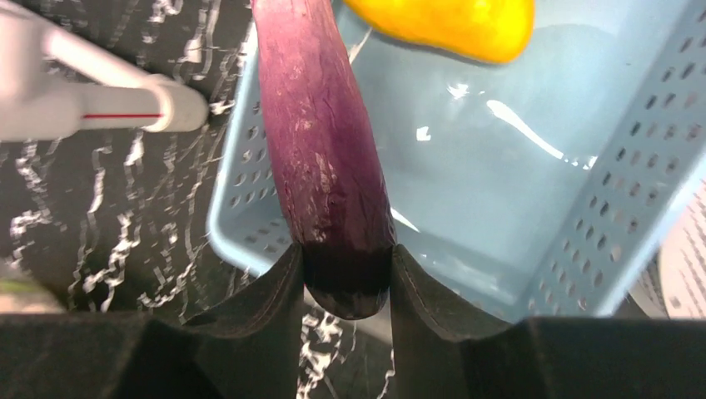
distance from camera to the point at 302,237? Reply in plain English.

The scene depth at the point at 302,237 is 5.3 inches.

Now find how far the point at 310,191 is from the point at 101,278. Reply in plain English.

The actual distance between the point at 101,278 and the point at 310,191 is close to 14.0 inches.

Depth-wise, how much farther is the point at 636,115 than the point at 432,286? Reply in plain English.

The difference in camera distance, the point at 636,115 minus the point at 432,286, is 3.9 inches.

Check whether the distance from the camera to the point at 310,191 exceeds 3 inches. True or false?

True.

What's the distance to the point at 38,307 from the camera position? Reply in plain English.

From the viewpoint of this photo, the point at 38,307 is 13.5 inches away.

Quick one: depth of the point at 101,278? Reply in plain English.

In this image, the depth of the point at 101,278 is roughly 14.6 inches.

